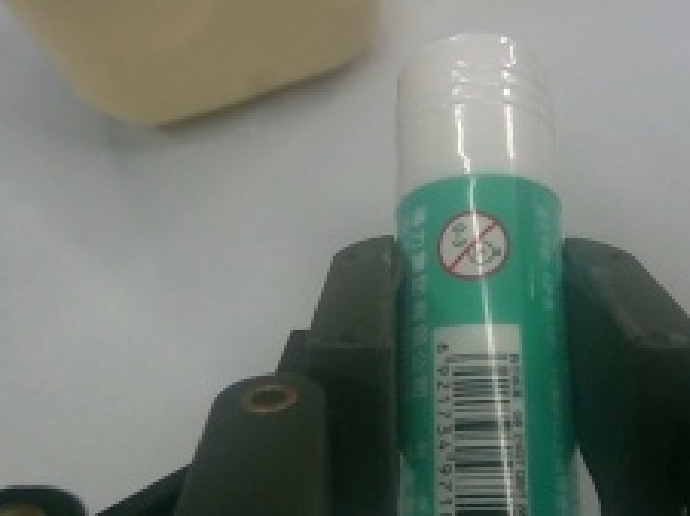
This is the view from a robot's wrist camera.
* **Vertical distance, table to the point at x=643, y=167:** 0.0 cm
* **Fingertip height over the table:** 3.1 cm
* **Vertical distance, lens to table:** 13.5 cm
